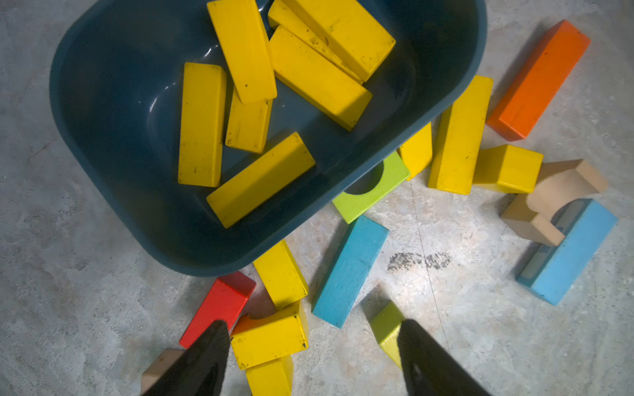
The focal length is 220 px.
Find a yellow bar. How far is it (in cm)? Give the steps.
Position in the image: (205, 77)
Edges: (181, 123), (223, 126)
Apparent size = sqrt((223 - 181)^2 + (126 - 123)^2) = 42 px
Real size ≈ 3.2 cm
Distance = focal length * real size / apparent size = 220 * 3.2 / 42 = 16.8 cm
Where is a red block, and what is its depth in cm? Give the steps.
Position in the image: (232, 289)
Edges: (201, 303), (234, 323)
Apparent size = sqrt((234 - 201)^2 + (323 - 303)^2) = 39 px
Real size ≈ 2.9 cm
Distance = focal length * real size / apparent size = 220 * 2.9 / 39 = 16.4 cm
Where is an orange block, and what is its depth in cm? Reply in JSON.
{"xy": [562, 46], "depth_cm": 17.8}
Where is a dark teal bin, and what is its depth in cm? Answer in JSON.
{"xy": [124, 51], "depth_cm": 14.6}
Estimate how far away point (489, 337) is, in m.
0.20
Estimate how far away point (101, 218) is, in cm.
19.7
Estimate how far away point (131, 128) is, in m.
0.17
